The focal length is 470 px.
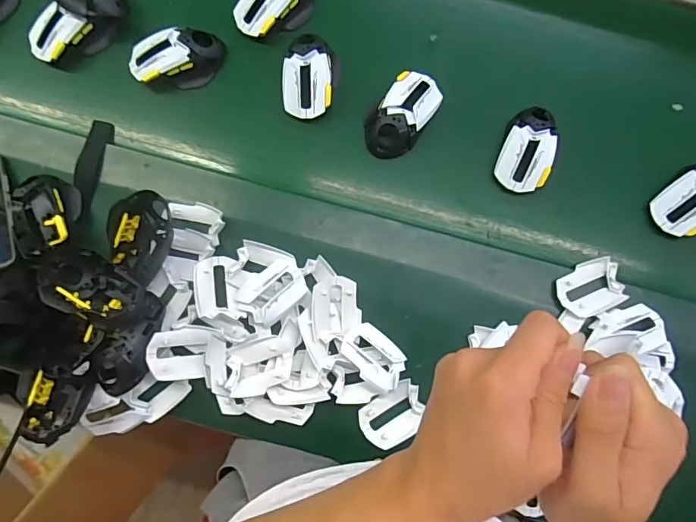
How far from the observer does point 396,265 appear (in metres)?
0.574

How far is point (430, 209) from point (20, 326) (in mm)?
493

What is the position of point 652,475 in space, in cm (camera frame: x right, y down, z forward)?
(14.7, 10.4, 22.7)

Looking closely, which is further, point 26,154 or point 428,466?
point 26,154

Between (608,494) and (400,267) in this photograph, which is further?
(400,267)

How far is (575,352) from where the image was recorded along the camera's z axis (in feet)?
0.764

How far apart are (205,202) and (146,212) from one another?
0.225 ft

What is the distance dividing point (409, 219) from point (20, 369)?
488mm

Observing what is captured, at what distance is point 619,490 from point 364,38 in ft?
1.915

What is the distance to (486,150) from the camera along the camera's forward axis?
604mm

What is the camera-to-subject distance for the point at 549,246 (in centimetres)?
58.7

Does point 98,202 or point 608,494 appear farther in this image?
point 98,202

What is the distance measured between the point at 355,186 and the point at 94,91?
1.198ft

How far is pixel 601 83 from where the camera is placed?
64.3cm

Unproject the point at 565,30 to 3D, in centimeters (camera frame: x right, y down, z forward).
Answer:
(28.8, -30.4, 62.1)

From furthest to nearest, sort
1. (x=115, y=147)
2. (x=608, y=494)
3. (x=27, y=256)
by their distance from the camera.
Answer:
(x=115, y=147)
(x=27, y=256)
(x=608, y=494)

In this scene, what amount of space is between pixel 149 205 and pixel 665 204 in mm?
626

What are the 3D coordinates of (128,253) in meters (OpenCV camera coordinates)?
(-0.267, -0.009, 0.572)

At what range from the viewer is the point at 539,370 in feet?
0.750

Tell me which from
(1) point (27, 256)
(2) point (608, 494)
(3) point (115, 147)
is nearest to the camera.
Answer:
(2) point (608, 494)

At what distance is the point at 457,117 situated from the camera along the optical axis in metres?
0.612

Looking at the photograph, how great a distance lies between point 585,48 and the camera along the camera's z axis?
624 mm

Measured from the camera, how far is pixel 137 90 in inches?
24.00
